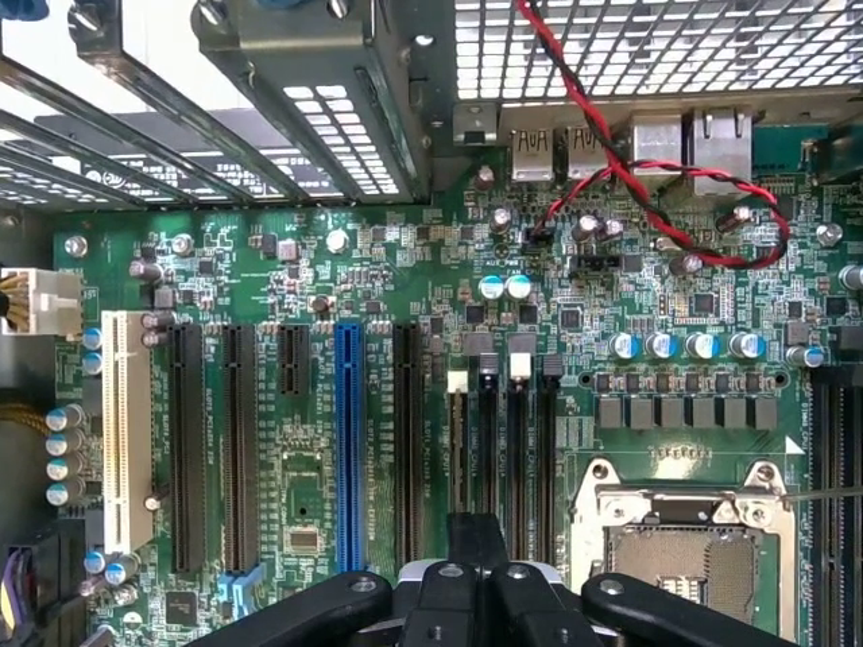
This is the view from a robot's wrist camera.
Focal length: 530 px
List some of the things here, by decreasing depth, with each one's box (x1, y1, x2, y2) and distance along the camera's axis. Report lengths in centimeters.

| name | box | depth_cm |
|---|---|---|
| green computer motherboard | [55, 128, 863, 646] | 19.5 |
| silver cylindrical capacitor | [46, 429, 85, 457] | 19.5 |
| silver cylindrical capacitor | [44, 404, 86, 431] | 19.3 |
| silver cylindrical capacitor | [46, 452, 84, 481] | 19.2 |
| black expansion slot | [169, 324, 206, 573] | 19.2 |
| silver cylindrical capacitor | [46, 477, 85, 507] | 19.2 |
| black expansion slot | [222, 325, 259, 573] | 19.1 |
| silver cylindrical capacitor | [129, 259, 165, 283] | 19.1 |
| blue expansion slot | [334, 322, 365, 573] | 18.6 |
| black expansion slot | [276, 325, 310, 396] | 18.6 |
| white expansion slot | [101, 311, 154, 554] | 18.4 |
| black expansion slot | [392, 324, 425, 567] | 18.4 |
| black expansion slot | [810, 367, 863, 647] | 18.0 |
| silver cylindrical capacitor | [785, 345, 825, 368] | 17.9 |
| silver cylindrical capacitor | [645, 333, 677, 360] | 17.8 |
| silver cylindrical capacitor | [839, 266, 863, 291] | 17.8 |
| silver cylindrical capacitor | [489, 208, 512, 235] | 17.8 |
| silver cylindrical capacitor | [685, 333, 720, 360] | 17.7 |
| silver cylindrical capacitor | [728, 333, 766, 360] | 17.6 |
| silver cylindrical capacitor | [715, 205, 755, 235] | 17.2 |

